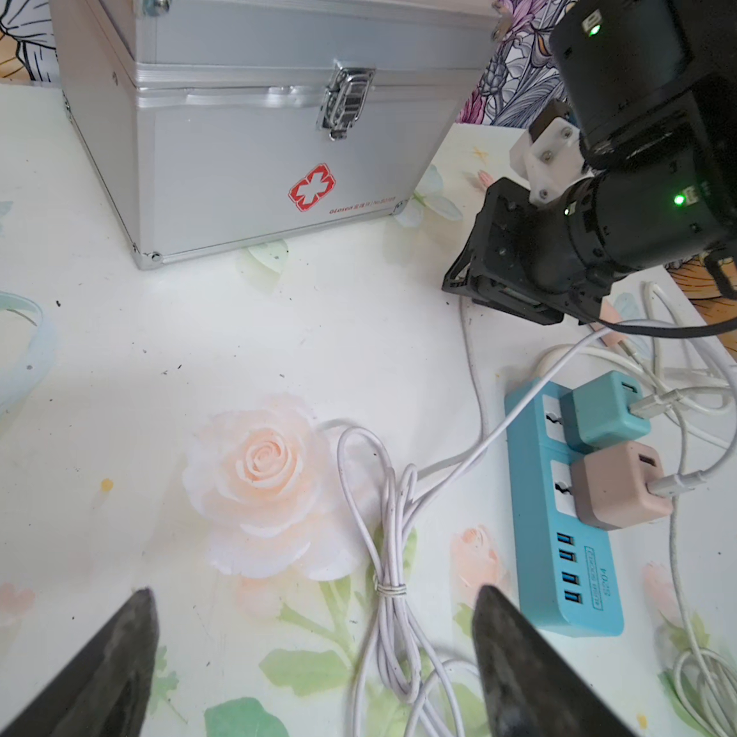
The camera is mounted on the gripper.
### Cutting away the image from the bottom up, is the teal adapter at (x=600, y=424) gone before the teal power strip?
no

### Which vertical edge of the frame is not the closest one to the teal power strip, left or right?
left

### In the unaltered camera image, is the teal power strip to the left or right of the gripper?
right

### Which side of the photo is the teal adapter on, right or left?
right

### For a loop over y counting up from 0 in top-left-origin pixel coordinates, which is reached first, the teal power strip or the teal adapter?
the teal adapter

